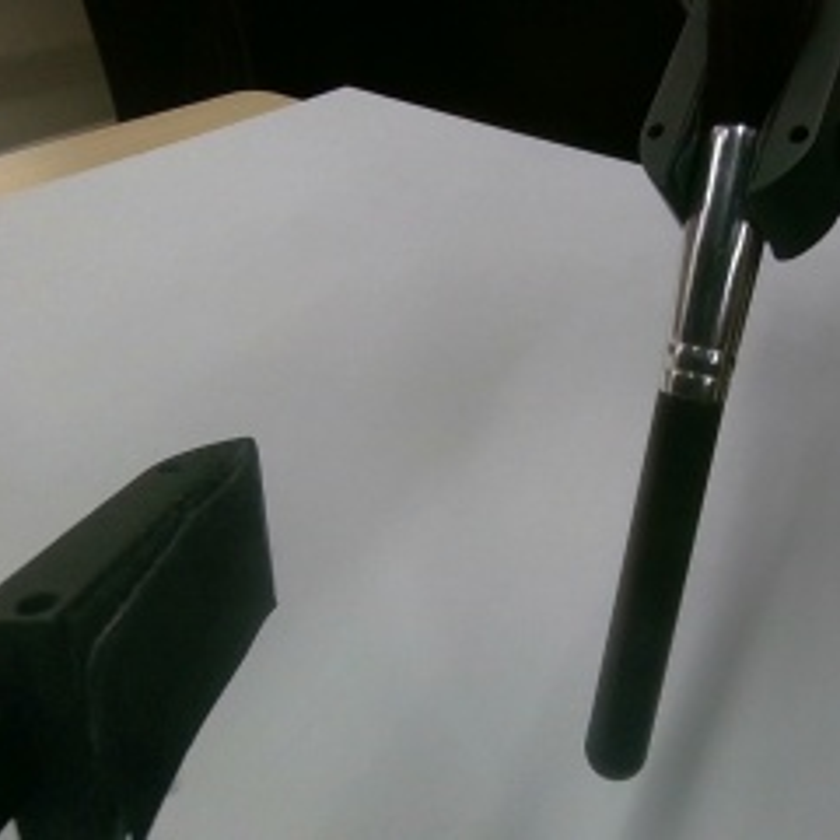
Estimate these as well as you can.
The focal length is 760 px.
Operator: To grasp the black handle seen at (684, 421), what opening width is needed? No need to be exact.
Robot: ~1cm
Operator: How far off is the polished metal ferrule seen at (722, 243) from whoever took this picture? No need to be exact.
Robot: ~12cm
